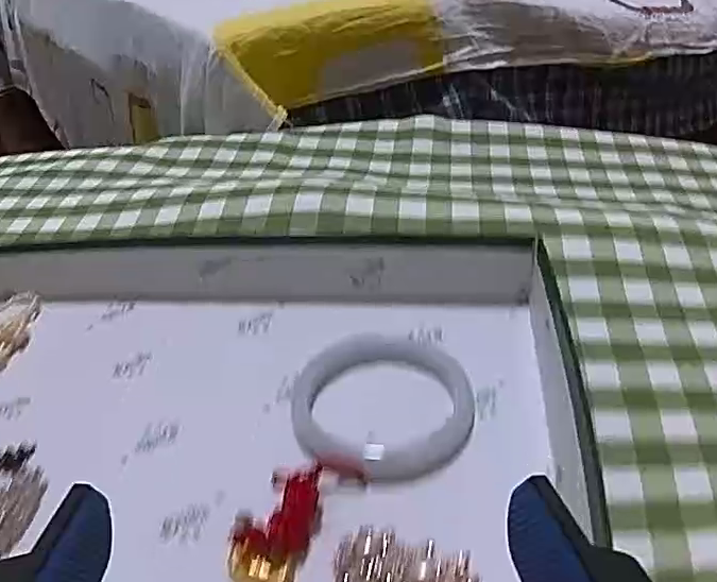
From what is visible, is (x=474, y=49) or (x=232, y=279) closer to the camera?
(x=232, y=279)

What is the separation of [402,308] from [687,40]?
794mm

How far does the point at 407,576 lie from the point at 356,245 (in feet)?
0.499

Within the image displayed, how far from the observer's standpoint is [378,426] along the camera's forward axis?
0.794 ft

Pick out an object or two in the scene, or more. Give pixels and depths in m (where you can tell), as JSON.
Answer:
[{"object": "shallow white tray", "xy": [198, 417], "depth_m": 0.250}, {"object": "red-tasselled gold charm", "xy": [277, 540], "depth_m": 0.193}, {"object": "white bangle", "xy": [389, 423]}]

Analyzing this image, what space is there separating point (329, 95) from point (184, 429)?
0.389 m

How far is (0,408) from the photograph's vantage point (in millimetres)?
256

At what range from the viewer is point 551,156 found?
46.4cm

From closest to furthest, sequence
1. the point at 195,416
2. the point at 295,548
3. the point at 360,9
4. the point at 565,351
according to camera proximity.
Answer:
the point at 295,548 < the point at 565,351 < the point at 195,416 < the point at 360,9

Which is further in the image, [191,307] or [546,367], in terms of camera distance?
[191,307]

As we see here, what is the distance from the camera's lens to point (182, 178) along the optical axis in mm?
438

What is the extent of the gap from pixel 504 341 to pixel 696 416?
0.294 ft

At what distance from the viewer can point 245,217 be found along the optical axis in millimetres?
359

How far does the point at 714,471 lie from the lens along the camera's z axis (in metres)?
0.214

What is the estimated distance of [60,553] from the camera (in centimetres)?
8.4

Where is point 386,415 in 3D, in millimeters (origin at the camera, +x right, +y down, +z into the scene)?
(11, 48, 246)

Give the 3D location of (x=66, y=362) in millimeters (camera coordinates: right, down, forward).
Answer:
(-134, 32, 278)

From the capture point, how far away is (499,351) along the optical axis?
27.1cm
